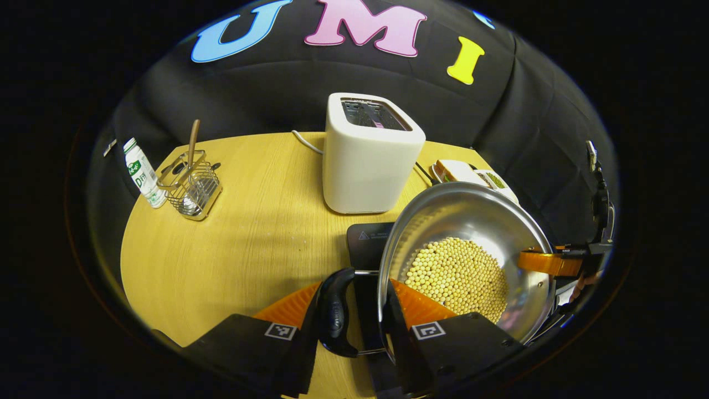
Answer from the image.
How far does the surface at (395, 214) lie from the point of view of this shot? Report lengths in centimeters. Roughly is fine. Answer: approximately 31 centimeters
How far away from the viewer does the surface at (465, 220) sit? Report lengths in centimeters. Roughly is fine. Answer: approximately 21 centimeters
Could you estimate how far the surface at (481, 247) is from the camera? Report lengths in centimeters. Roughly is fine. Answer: approximately 21 centimeters
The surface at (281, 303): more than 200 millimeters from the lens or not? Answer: no
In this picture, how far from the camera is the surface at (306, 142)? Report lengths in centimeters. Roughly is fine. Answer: approximately 43 centimeters
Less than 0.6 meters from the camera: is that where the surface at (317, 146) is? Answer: yes
